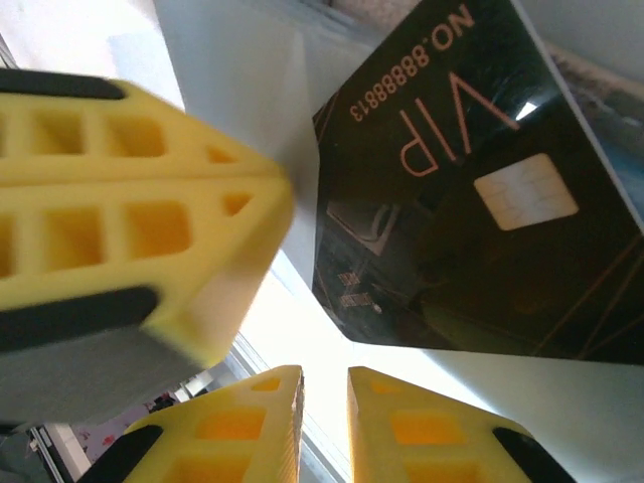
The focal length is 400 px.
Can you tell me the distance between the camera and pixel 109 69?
0.19 metres

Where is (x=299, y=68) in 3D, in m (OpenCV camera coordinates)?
(-0.004, -0.035, 0.080)

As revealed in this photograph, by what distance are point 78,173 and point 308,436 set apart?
262 mm

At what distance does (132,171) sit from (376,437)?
6.0 cm

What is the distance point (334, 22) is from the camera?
0.07 m

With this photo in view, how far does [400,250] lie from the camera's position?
0.264 ft

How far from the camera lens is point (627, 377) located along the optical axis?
0.200 ft

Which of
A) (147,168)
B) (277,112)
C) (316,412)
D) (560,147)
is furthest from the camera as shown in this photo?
(316,412)

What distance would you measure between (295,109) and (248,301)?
43 millimetres

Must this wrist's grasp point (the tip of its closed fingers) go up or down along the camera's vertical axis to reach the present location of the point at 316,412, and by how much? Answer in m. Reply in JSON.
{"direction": "down", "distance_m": 0.069}

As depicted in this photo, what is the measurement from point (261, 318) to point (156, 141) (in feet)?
0.50

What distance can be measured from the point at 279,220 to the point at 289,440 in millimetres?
42

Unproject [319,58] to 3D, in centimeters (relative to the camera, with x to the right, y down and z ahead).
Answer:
(0.0, -3.5, 7.5)

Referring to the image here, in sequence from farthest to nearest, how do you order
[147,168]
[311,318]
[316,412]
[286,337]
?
[316,412] > [286,337] > [311,318] > [147,168]

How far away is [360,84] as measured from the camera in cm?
6.7

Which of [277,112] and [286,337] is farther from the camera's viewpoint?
[286,337]

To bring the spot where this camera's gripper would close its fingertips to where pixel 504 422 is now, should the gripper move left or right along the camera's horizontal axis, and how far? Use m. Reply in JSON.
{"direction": "right", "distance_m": 0.029}

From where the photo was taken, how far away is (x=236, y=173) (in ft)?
0.25

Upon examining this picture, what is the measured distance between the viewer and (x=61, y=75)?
0.245 ft

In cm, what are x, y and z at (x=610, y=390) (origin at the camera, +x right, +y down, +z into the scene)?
(4.8, 2.5, 6.5)

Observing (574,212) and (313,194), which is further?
(313,194)

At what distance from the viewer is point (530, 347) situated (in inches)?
2.78

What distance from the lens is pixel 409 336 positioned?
0.318 feet

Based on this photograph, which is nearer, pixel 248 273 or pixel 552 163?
pixel 552 163

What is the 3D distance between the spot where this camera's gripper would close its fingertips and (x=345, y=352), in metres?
0.06

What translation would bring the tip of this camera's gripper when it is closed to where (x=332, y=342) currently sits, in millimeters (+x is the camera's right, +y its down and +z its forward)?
(4, 6, 61)

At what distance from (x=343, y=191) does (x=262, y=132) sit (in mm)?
33
